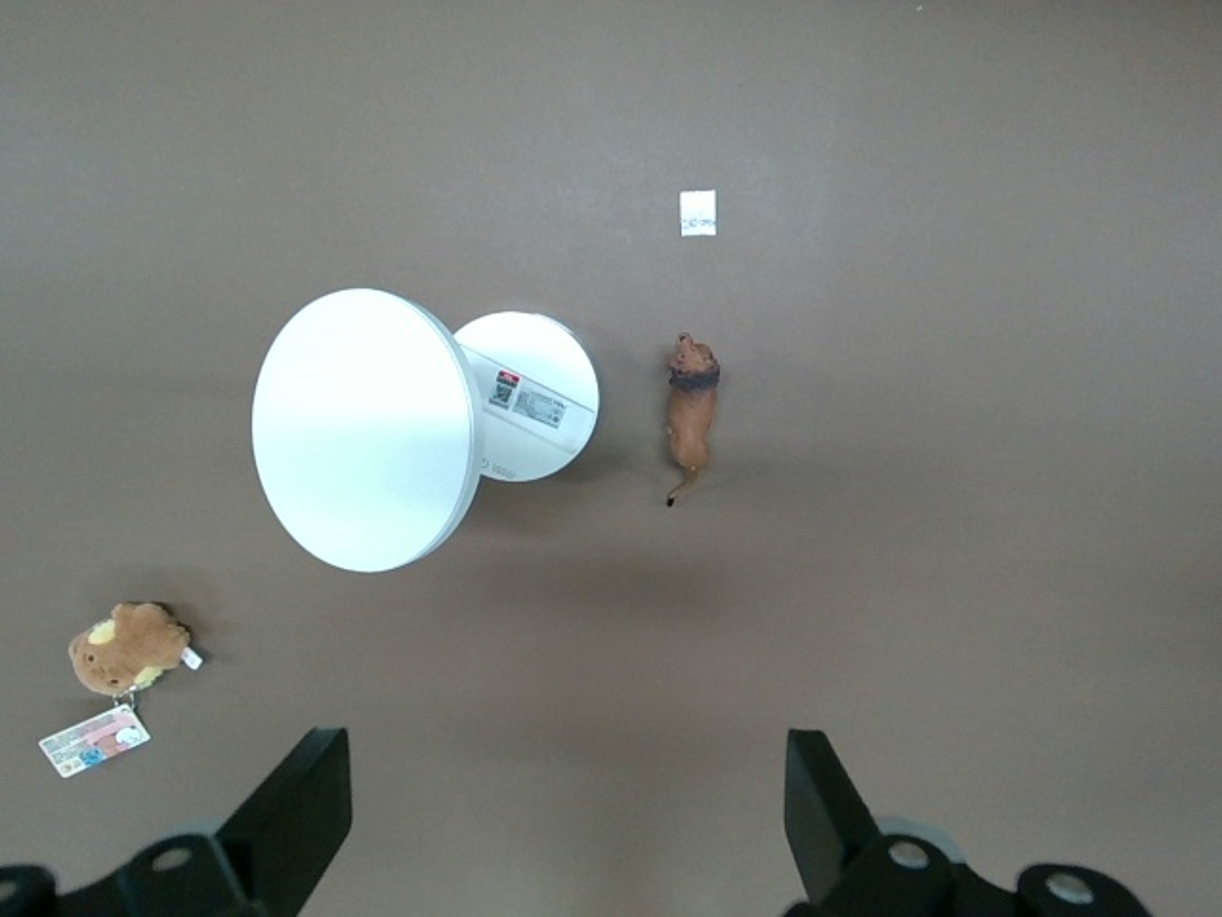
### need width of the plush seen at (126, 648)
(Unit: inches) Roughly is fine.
2 in.

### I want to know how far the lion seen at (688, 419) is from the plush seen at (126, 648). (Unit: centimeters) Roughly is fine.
46 cm.

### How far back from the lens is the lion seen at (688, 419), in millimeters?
499 mm.

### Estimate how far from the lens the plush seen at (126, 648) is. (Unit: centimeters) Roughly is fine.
56 cm.

